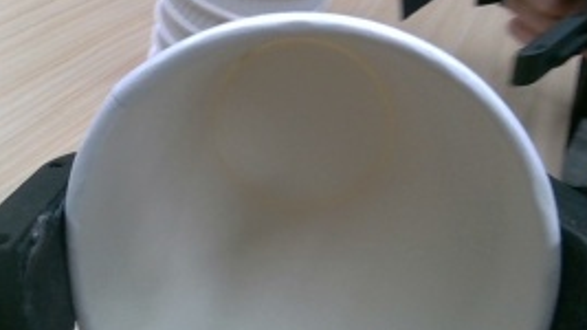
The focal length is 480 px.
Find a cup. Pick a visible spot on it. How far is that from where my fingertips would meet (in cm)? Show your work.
Where the fingertips would meet: at (276, 177), depth ~ 11.4 cm
Cup: at (319, 212), depth ~ 12.0 cm
Forward = object depth - fingertip depth = 12.0 - 11.4 = 0.6 cm
Right of the fingertips ~ 1.2 cm
Down from the fingertips ~ 0.9 cm
Distance = sqrt(forward**2 + right**2 + down**2) = sqrt(0.6**2 + 1.2**2 + 0.9**2) = 1.6 cm
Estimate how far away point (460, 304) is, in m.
0.08
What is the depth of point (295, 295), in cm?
10.3
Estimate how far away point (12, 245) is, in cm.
6.3
